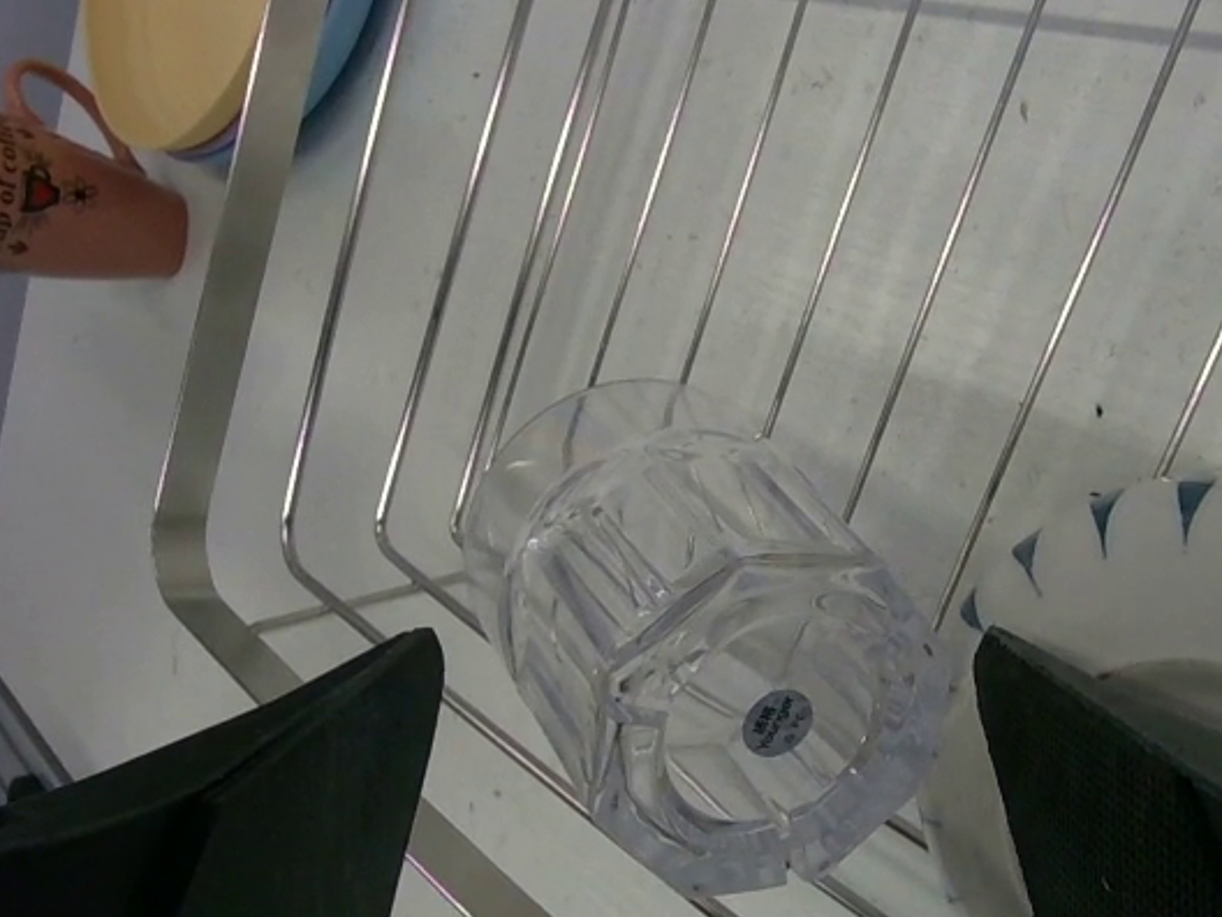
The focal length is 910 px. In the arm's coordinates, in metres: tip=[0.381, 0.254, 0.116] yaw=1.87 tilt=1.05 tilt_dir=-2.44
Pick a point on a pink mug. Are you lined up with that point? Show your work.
Pink mug: at (56, 170)
Going straight down, the gripper lands at: (701, 619)
Offset right in the picture ≈ -0.367 m
Offset up in the picture ≈ 0.179 m
Picture right, in the arm's axes = (cos(yaw), sin(yaw)) = (cos(1.87), sin(1.87)) = (-0.295, 0.956)
Picture up, in the arm's axes = (-sin(yaw), cos(yaw)) = (-0.956, -0.295)
Move = offset right × picture right + offset up × picture up = -0.367 × (-0.295, 0.956) + 0.179 × (-0.956, -0.295) = (-0.063, -0.404) m
Goal = tip + move = (0.381, 0.254) + (-0.063, -0.404) = (0.318, -0.150) m
Distance to move = √((-0.063)² + (-0.404)²) = 0.409 m
Lined up (within 0.02 m)? 0.409 ≥ 0.02, so no
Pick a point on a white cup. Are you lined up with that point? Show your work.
White cup: at (1216, 612)
Going straight down, the gripper lands at: (701, 619)
Offset right in the picture ≈ 0.072 m
Offset up in the picture ≈ 0.002 m
Picture right, in the arm's axes = (cos(yaw), sin(yaw)) = (cos(1.87), sin(1.87)) = (-0.295, 0.956)
Picture up, in the arm's axes = (-sin(yaw), cos(yaw)) = (-0.956, -0.295)
Move = offset right × picture right + offset up × picture up = 0.072 × (-0.295, 0.956) + 0.002 × (-0.956, -0.295) = (-0.023, 0.068) m
Goal = tip + move = (0.381, 0.254) + (-0.023, 0.068) = (0.358, 0.322) m
Distance to move = √((-0.023)² + 0.068²) = 0.072 m
Lined up (within 0.02 m)? 0.072 ≥ 0.02, so no
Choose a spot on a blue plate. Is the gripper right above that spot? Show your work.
Blue plate: at (350, 45)
Going straight down, the gripper lands at: (701, 619)
Offset right in the picture ≈ -0.227 m
Offset up in the picture ≈ 0.212 m
Picture right, in the arm's axes = (cos(yaw), sin(yaw)) = (cos(1.87), sin(1.87)) = (-0.295, 0.956)
Picture up, in the arm's axes = (-sin(yaw), cos(yaw)) = (-0.956, -0.295)
Move = offset right × picture right + offset up × picture up = -0.227 × (-0.295, 0.956) + 0.212 × (-0.956, -0.295) = (-0.136, -0.280) m
Goal = tip + move = (0.381, 0.254) + (-0.136, -0.280) = (0.245, -0.026) m
Distance to move = √((-0.136)² + (-0.280)²) = 0.311 m
Lined up (within 0.02 m)? 0.311 ≥ 0.02, so no
